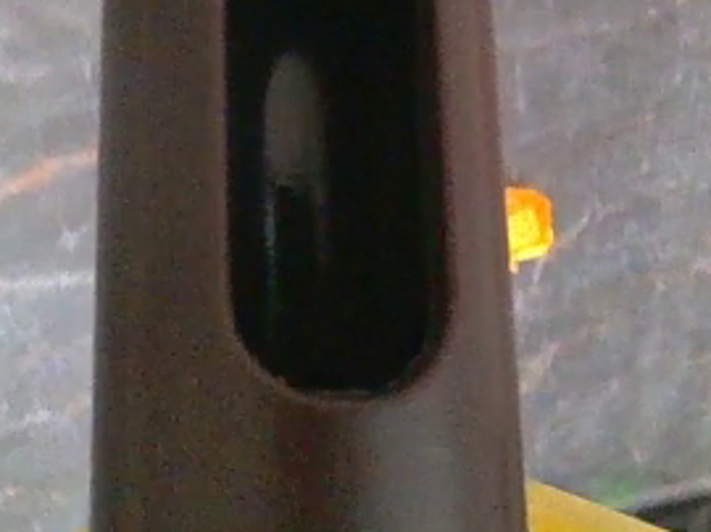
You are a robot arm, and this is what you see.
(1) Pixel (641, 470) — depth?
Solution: Maybe 57.1 centimetres.
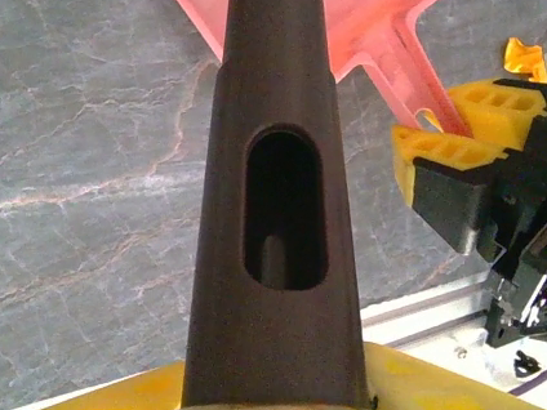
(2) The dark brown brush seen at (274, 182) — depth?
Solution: Maybe 8.0 centimetres.
